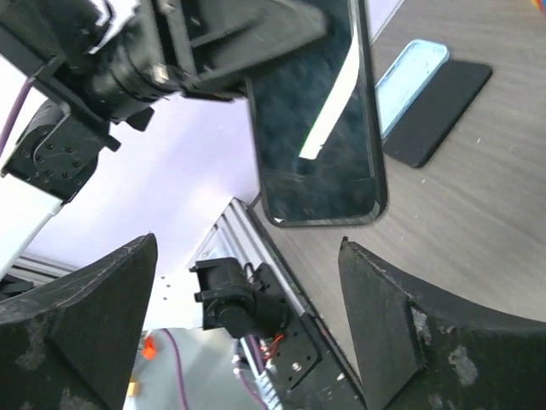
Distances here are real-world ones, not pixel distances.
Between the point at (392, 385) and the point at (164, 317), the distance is 15.1 inches.
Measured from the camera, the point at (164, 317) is 17.0 inches away.
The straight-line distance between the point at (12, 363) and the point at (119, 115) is 10.7 inches.
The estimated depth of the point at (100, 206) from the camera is 27.1 inches.
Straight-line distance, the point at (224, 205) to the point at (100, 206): 9.9 inches.
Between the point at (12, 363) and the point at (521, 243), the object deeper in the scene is the point at (521, 243).
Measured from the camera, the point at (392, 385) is 3.7 inches away.
